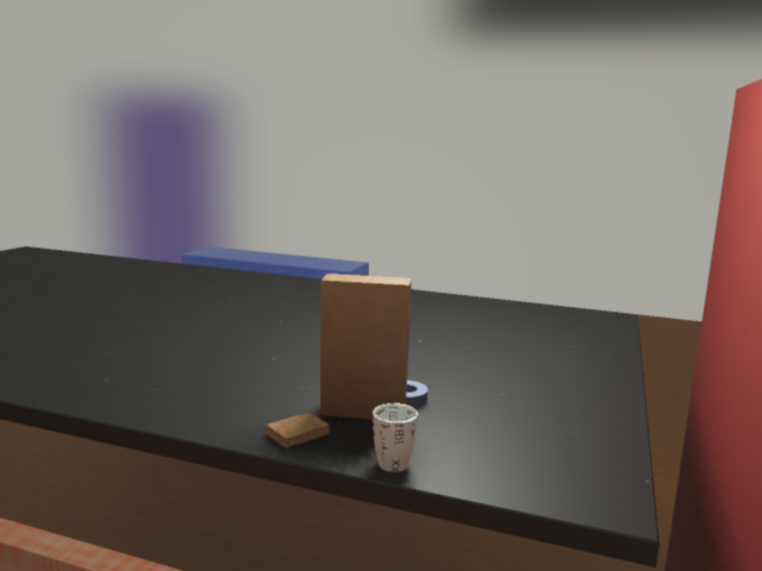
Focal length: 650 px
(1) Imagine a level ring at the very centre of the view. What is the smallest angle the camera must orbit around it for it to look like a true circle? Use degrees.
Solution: 77
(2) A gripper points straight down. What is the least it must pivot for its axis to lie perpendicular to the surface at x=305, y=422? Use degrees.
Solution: 0
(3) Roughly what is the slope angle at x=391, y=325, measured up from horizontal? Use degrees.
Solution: 90
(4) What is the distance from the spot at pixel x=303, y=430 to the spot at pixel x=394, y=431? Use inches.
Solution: 6
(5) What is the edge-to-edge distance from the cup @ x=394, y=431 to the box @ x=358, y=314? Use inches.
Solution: 4
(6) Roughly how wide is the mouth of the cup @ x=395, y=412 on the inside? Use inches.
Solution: 2
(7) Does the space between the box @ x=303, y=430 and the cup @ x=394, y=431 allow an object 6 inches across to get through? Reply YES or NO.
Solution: NO
